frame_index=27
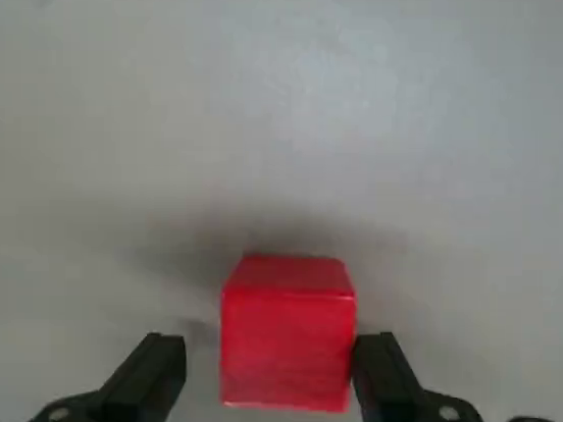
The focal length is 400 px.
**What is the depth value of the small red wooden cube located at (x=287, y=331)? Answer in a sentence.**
The small red wooden cube located at (x=287, y=331) sits about 134 mm away.

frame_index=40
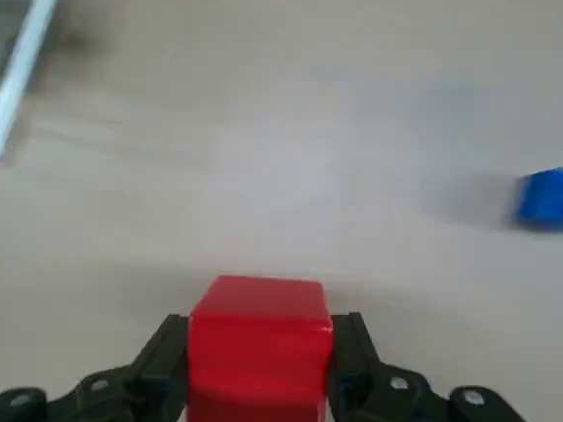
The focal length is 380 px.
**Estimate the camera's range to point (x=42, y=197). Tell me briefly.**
Somewhere near 261 mm.

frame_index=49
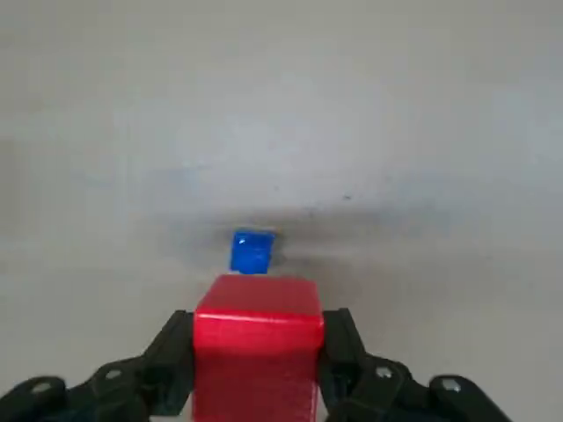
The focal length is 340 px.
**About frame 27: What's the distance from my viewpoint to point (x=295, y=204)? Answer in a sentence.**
It's about 183 mm away.

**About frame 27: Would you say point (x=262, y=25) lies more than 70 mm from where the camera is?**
yes

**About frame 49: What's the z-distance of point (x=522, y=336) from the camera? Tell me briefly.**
Roughly 318 mm.

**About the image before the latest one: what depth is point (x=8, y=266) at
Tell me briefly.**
259 mm.

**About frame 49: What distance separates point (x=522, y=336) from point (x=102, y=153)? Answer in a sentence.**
It's about 423 mm.

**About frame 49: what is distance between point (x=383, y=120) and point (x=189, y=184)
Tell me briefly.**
182 mm or so.

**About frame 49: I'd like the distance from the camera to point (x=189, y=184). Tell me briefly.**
About 304 mm from the camera.

